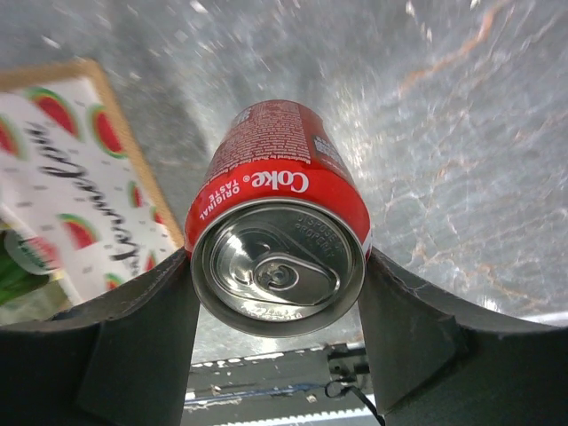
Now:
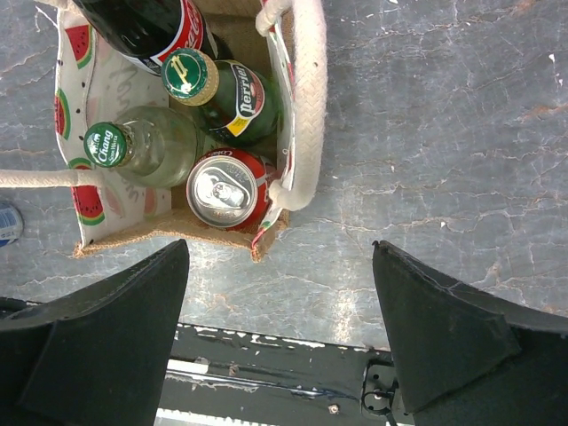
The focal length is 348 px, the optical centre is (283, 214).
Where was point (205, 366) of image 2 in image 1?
[192, 394]
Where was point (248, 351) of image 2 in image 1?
[220, 374]
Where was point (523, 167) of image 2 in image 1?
[416, 143]
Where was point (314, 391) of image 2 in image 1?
[291, 389]
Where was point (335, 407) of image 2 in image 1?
[312, 397]
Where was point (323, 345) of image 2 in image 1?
[282, 354]
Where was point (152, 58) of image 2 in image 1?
out of view
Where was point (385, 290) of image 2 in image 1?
on the gripper
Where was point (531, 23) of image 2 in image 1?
out of view
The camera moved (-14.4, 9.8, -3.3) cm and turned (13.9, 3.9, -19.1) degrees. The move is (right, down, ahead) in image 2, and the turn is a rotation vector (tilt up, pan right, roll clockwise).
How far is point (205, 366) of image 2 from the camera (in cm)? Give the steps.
Same point in image 1: (192, 394)
Lens distortion: small
With the camera's turn undone = (192, 394) rotated by (-13.9, -3.9, 19.1) degrees = (68, 469)
Shift in x = 68 − 205 = -137 px
Pixels from centre = 68 − 283 = -215 px
Depth = (focal length × move right − pixels from centre × move ahead) ÷ shift = (348 × (-14.4) − (-215) × (-3.3)) ÷ (-137) = (-5011.2 − 709.5) ÷ (-137) = -5720.7 ÷ (-137) = 41.8 cm
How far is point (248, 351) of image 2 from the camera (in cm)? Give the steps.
Same point in image 1: (220, 374)
Lens distortion: small
With the camera's turn undone = (220, 374) rotated by (-13.9, -3.9, 19.1) degrees = (110, 454)
Shift in x = 110 − 248 = -138 px
Pixels from centre = 110 − 283 = -173 px
Depth = (focal length × move right − pixels from centre × move ahead) ÷ shift = (348 × (-14.4) − (-173) × (-3.3)) ÷ (-138) = (-5011.2 − 570.9) ÷ (-138) = -5582.1 ÷ (-138) = 40.5 cm
